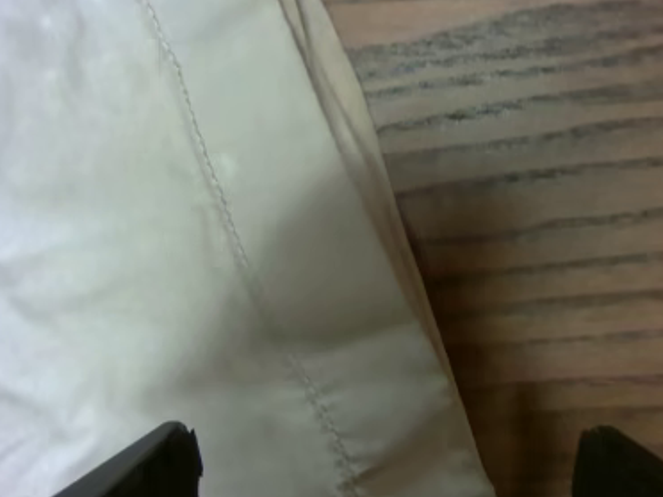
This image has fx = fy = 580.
Give the depth of the spot at (270, 18) relative to the camera. 13.5 cm.
How far into the scene is the spot at (207, 189), counting from the camera? It's 14.0 cm away.
Distance, the spot at (548, 449) to the spot at (610, 166)? About 6.8 cm, straight-line.
What depth does the camera see the spot at (589, 317) at? Somewhere near 13.0 cm.
